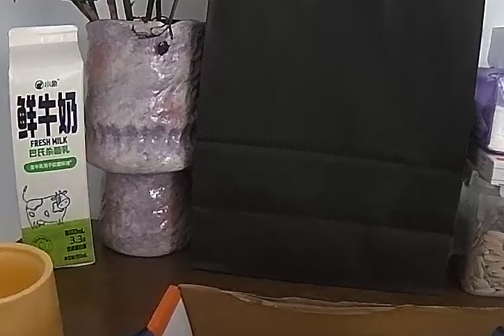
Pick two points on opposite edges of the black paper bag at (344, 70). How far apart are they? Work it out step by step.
Real size ≈ 24.9 cm
Edge pixels: (202, 56), (473, 83)
Apparent size = √((473 - 202)² + (83 - 56)²) = 272 px
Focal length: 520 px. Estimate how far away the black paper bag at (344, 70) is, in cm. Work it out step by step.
Depth = focal length · real size / apparent size = 520 · 24.9 / 272 = 47.6 cm
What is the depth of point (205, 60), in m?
0.462
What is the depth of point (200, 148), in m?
0.485
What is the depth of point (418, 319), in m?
0.335
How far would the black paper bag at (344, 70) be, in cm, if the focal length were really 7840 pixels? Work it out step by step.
Depth = focal length · real size / apparent size = 7840 · 24.9 / 272 = 717.7 cm
